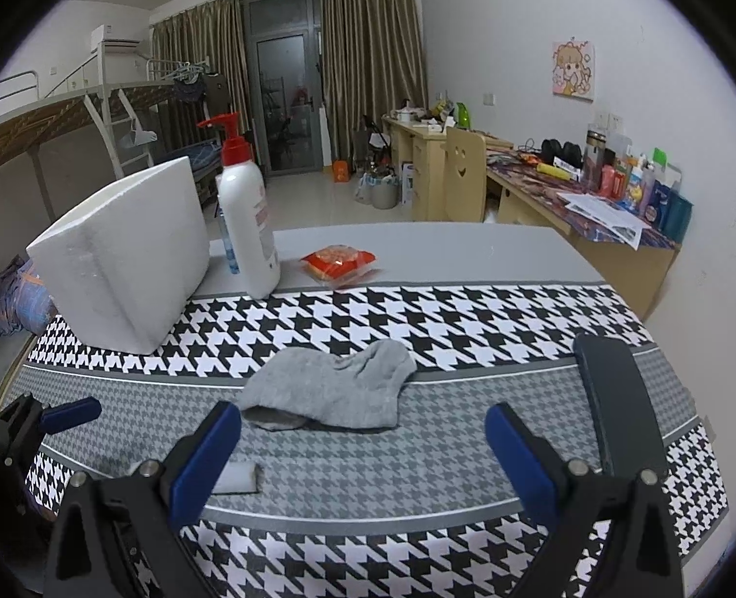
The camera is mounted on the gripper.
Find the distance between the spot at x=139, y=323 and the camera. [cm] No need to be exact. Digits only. 23
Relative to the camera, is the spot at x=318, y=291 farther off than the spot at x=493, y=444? Yes.
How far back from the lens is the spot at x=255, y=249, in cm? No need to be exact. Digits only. 28
